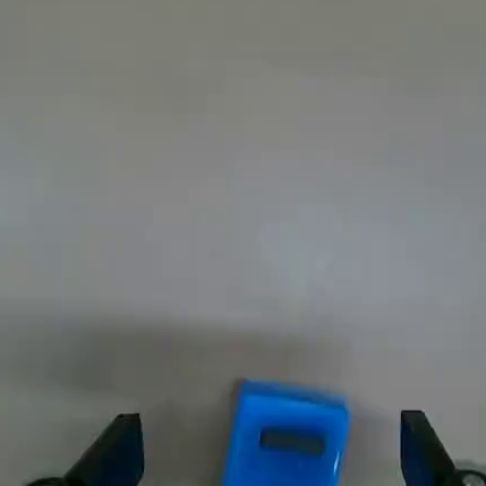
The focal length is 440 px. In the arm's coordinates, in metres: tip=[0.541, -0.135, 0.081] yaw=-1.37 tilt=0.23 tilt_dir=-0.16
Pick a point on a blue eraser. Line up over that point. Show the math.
Blue eraser: pixel (289, 440)
Where the gripper would land: (273, 389)
Gap right in the image ≈ 0.007 m
Gap up in the image ≈ -0.021 m
Image right, in the arm's axes = (cos(yaw), sin(yaw)) = (cos(-1.37), sin(-1.37)) = (0.199, -0.980)
Image up, in the arm's axes = (-sin(yaw), cos(yaw)) = (0.980, 0.199)
Move = gap right · image right + gap up · image up = 0.007 · (0.199, -0.980) + (-0.021) · (0.980, 0.199) = (-0.019, -0.011) m
Goal = tip + move = (0.541, -0.135) + (-0.019, -0.011) = (0.522, -0.146) m
Distance to move = √((-0.019)² + (-0.011)²) = 0.022 m
Lined up before moving (within 0.02 m)? 0.022 ≥ 0.02, so no
